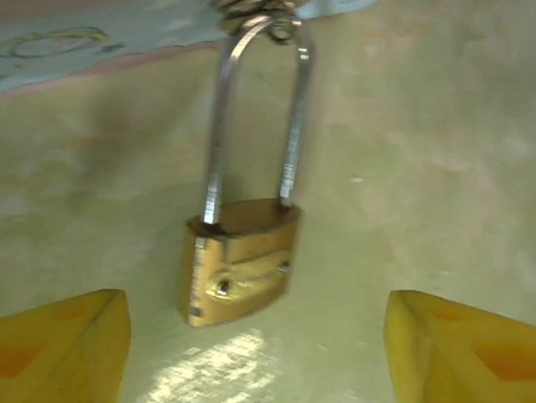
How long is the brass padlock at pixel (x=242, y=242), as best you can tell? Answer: 7.3 centimeters
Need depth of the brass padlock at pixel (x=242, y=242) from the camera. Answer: 10.7 centimeters
